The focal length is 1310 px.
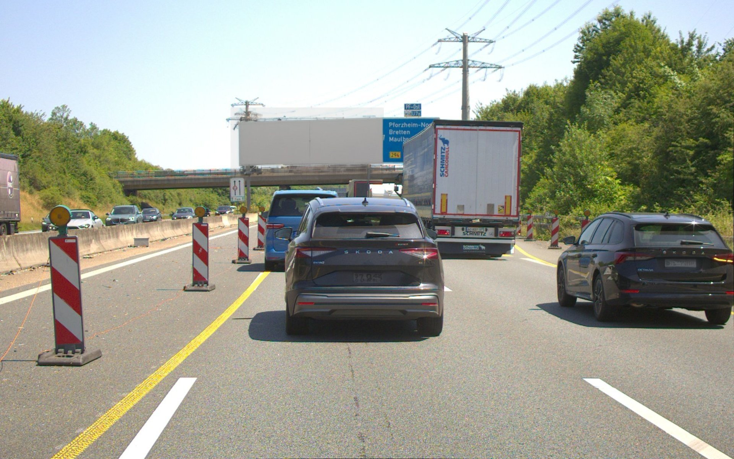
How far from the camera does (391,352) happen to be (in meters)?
13.6

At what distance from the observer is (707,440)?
8.72 m

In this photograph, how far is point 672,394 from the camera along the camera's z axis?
10.8m

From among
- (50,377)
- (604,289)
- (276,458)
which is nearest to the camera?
(276,458)

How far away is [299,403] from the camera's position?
1018 cm

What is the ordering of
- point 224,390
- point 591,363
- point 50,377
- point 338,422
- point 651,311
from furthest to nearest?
point 651,311, point 591,363, point 50,377, point 224,390, point 338,422

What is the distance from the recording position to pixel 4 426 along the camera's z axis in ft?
29.4

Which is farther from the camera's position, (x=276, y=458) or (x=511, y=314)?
(x=511, y=314)

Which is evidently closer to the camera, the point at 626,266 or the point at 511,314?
the point at 626,266

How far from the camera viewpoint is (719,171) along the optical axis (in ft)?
175

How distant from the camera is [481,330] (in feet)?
52.7

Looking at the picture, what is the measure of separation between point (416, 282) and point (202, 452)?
6.27m

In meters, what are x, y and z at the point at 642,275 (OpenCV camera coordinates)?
(3.41, 0.62, 16.04)

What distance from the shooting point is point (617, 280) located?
1718 centimetres

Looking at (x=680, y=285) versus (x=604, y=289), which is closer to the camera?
(x=680, y=285)

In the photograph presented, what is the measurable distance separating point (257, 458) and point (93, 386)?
488 cm

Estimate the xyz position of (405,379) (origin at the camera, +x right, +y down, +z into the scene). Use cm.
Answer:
(36, 134, 1149)

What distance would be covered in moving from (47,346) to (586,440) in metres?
7.33

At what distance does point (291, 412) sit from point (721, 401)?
137 inches

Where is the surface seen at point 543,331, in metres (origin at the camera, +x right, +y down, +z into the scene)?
(2.17, 1.29, 15.90)

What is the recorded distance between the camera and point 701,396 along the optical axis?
1066 centimetres

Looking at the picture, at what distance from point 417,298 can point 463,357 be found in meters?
0.98

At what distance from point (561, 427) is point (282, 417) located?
1985 millimetres
